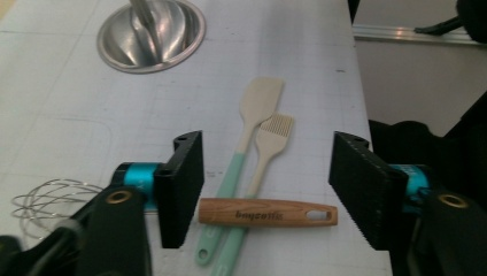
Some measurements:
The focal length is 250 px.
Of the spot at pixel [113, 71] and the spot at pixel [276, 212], the spot at pixel [276, 212] is higher.
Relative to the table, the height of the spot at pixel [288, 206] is 2.2 centimetres.
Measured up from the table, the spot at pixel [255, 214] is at 2.3 centimetres.
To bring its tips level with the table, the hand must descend 13.3 centimetres.
